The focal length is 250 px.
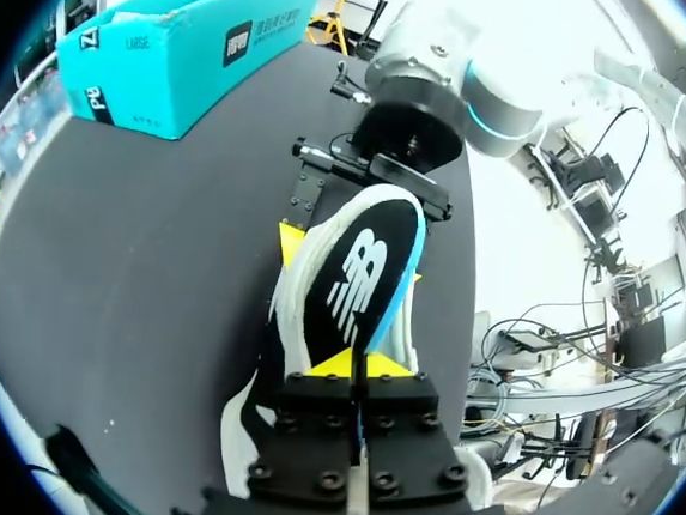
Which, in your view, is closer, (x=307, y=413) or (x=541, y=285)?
(x=307, y=413)

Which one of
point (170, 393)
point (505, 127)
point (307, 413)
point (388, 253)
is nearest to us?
point (307, 413)

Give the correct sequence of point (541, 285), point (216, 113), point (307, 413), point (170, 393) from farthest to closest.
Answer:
point (541, 285) → point (216, 113) → point (170, 393) → point (307, 413)

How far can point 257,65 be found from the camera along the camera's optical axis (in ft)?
0.993

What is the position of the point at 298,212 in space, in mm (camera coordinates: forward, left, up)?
(181, 32, 33)

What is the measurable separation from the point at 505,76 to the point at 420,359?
1.043ft

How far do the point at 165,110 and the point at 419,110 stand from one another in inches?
9.60

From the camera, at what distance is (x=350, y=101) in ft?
1.141

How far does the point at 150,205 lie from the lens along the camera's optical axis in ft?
0.631

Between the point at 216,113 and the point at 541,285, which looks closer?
the point at 216,113

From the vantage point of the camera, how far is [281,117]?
0.286m

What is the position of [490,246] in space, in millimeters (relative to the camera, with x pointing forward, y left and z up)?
(1534, -1015, 82)

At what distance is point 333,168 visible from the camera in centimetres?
19.2

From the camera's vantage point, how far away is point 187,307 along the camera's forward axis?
0.179 meters

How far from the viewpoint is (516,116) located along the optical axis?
202 millimetres

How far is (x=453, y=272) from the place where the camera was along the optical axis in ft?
0.950

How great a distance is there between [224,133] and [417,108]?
0.228m

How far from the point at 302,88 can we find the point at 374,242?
33.2 cm

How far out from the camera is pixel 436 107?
5.03 inches

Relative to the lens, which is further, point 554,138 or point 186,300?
point 554,138

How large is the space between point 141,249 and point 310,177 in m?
0.169

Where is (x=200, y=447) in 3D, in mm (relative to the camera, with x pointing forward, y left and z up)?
(137, 119, -153)

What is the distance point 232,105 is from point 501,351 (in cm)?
112.3
